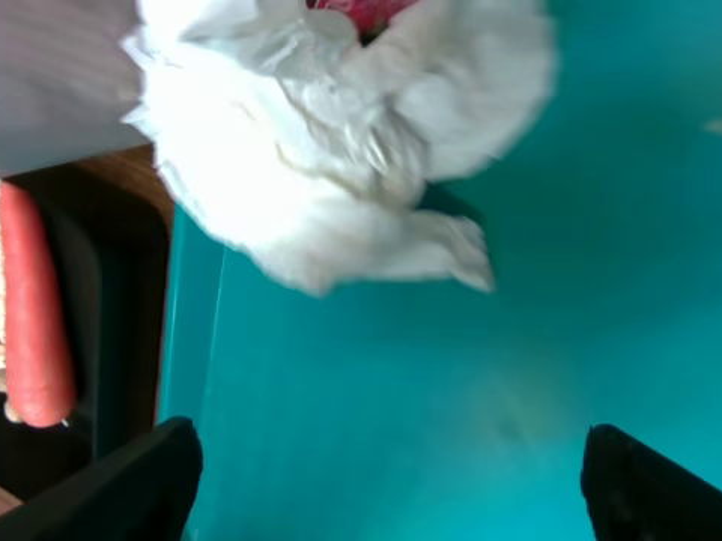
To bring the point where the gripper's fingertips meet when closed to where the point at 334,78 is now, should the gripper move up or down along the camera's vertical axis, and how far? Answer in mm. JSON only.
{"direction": "up", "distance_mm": 82}

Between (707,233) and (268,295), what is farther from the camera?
(268,295)

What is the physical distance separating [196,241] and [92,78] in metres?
0.075

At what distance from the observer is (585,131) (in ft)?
0.484

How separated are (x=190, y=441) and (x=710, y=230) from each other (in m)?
0.153

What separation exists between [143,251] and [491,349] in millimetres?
155

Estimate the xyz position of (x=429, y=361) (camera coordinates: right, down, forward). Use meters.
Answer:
(0.028, 0.037, 0.195)

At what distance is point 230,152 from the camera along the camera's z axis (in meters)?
0.142

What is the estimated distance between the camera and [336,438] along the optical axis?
0.748ft

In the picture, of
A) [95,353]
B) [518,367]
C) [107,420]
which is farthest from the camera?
[107,420]

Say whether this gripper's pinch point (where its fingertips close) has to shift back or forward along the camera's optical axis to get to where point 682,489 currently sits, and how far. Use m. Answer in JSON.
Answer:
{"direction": "back", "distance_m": 0.030}

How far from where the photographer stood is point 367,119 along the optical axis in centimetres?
13.0

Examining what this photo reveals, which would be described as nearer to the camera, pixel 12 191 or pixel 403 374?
pixel 403 374

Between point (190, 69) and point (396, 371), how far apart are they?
0.133 meters

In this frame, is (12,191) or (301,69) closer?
(301,69)

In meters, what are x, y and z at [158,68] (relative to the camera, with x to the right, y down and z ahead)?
(-0.056, -0.057, 0.140)

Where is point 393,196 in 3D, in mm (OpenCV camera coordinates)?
(10, -23, 149)

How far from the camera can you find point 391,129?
13.4cm

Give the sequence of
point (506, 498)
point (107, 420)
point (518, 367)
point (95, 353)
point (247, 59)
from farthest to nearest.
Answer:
point (107, 420) > point (95, 353) > point (506, 498) > point (518, 367) > point (247, 59)

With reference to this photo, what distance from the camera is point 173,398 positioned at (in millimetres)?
239

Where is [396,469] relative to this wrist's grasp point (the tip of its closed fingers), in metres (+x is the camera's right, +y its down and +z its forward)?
(0.011, 0.056, 0.124)

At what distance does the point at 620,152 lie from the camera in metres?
0.145

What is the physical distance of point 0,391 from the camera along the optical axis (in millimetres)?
320

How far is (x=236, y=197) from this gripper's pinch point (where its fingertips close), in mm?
88

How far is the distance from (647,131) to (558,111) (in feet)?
0.087

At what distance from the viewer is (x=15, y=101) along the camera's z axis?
0.420 ft

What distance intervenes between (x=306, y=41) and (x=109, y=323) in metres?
0.158
